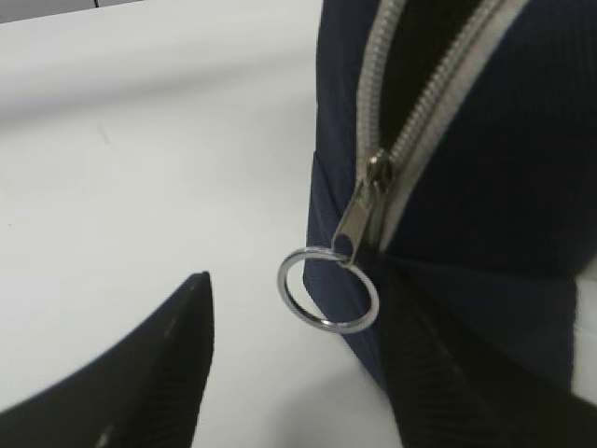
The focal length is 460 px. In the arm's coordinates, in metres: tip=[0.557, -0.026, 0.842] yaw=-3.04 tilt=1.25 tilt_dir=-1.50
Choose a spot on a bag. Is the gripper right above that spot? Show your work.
Bag: pixel (522, 187)
Where the gripper would land: (271, 439)
Gap right in the image ≈ 0.047 m
Gap up in the image ≈ 0.004 m
Image right, in the arm's axes = (cos(yaw), sin(yaw)) = (cos(-3.04), sin(-3.04)) = (-0.995, -0.101)
Image up, in the arm's axes = (-sin(yaw), cos(yaw)) = (0.101, -0.995)
Move = gap right × image right + gap up × image up = 0.047 × (-0.995, -0.101) + 0.004 × (0.101, -0.995) = (-0.046, -0.009) m
Target = tip + move = (0.557, -0.026) + (-0.046, -0.009) = (0.511, -0.035) m
Length of the move = √((-0.046)² + (-0.009)²) = 0.047 m
Lined up (within 0.02 m)? 0.047 ≥ 0.02, so no
